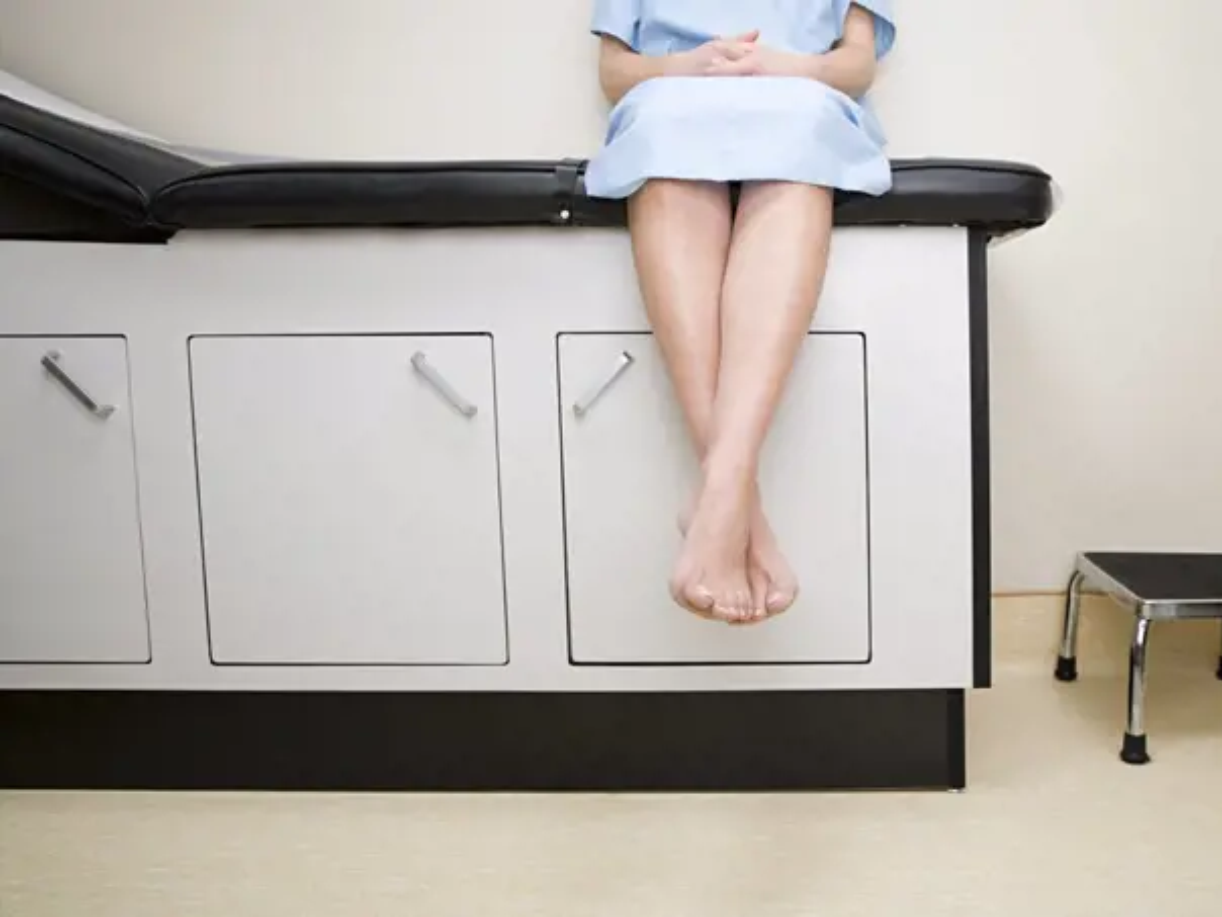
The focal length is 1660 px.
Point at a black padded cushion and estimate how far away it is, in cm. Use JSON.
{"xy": [565, 197], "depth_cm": 200.2}
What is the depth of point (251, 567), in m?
2.112
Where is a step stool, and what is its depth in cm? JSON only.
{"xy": [1198, 602], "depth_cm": 220.3}
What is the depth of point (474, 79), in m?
2.636
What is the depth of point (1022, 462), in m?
2.664
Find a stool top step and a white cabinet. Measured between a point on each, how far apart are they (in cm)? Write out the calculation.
Stool top step: at (1192, 579), depth ~ 232.9 cm
White cabinet: at (348, 501), depth ~ 209.9 cm
Difference across the image ~ 114.3 cm
Depth difference = 232.9 - 209.9 = 23.0 cm
Straight-line distance = sqrt(difference across the image**2 + depth difference**2) = sqrt(114.3**2 + 23.0**2) = 116.6 cm
